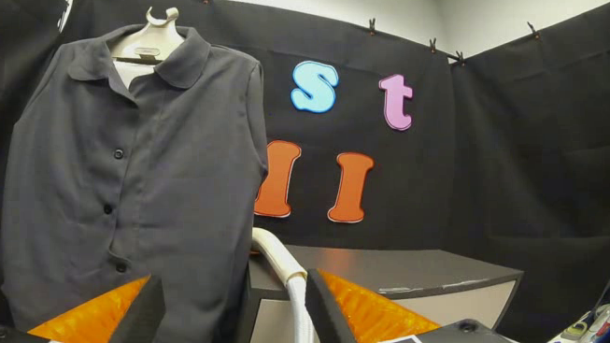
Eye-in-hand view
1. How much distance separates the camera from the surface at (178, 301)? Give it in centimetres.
40.5 centimetres.
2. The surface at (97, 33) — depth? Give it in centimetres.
103.9 centimetres.
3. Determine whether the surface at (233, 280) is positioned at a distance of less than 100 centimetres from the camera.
Yes.
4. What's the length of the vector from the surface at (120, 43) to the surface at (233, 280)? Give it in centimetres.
53.6 centimetres.
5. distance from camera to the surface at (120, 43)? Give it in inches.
18.1 inches.
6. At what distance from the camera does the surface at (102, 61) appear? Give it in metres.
0.409 metres.
